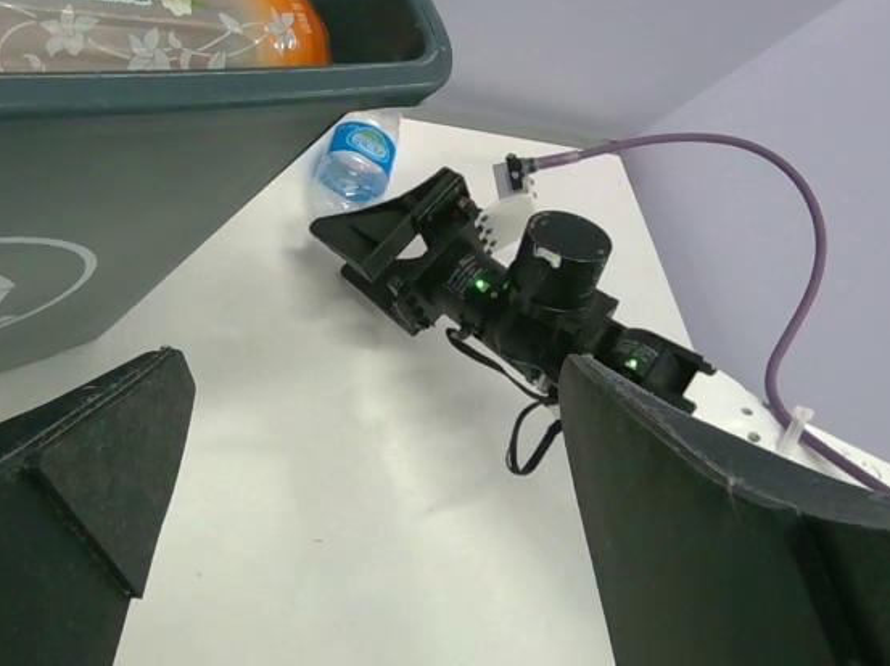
In which horizontal direction in the image must the orange-labelled bottle at <24, 7> be moved to line up with the gripper?
(a) right (b) left
Answer:
(a)
Moving forward 3 cm, would the gripper's fingertips go farther than the orange-labelled bottle at <24, 7>?
(a) No (b) Yes
Answer:
(a)
